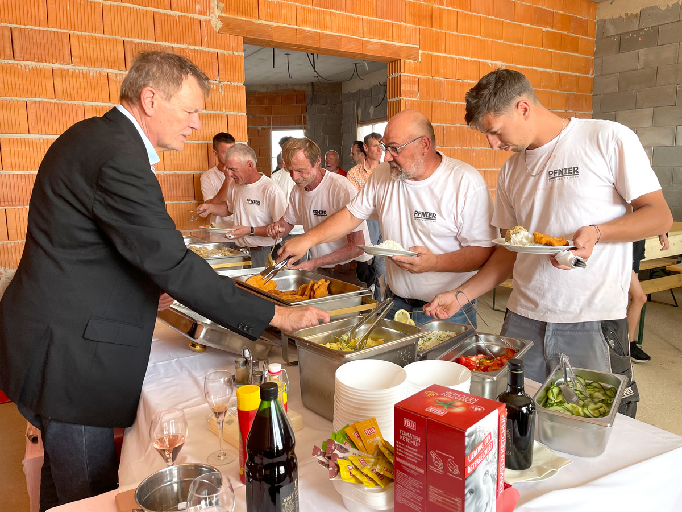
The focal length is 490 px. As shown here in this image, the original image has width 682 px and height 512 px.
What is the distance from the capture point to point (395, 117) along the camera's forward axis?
219 cm

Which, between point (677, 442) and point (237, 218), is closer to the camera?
point (677, 442)

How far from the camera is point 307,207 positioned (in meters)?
3.19

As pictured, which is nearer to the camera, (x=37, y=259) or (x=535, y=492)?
(x=535, y=492)

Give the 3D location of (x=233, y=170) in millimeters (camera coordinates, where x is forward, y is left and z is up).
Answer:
(3549, 774, 611)

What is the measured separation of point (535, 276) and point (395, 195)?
73 cm

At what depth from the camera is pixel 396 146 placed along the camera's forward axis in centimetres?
213

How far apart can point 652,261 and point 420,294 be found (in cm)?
361

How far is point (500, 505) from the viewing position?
81 cm

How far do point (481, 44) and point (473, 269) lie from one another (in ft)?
12.9

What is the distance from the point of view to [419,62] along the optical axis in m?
4.82

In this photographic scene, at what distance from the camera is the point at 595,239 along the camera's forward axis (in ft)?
5.06

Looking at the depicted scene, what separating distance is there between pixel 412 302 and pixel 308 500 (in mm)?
1383

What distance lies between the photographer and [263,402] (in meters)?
0.80

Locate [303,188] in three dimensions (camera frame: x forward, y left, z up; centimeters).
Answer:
(318, 24, 44)

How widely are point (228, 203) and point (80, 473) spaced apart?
2720 mm

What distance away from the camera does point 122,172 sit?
4.09ft

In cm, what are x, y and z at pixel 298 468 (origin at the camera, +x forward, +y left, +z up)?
(106, 9, -45)

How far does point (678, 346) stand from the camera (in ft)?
13.1

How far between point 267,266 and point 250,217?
152cm

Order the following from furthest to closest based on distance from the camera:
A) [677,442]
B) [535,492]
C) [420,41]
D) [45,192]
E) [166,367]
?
[420,41] → [166,367] → [45,192] → [677,442] → [535,492]

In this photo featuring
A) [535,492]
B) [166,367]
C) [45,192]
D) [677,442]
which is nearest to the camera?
[535,492]

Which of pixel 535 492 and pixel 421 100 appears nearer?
pixel 535 492
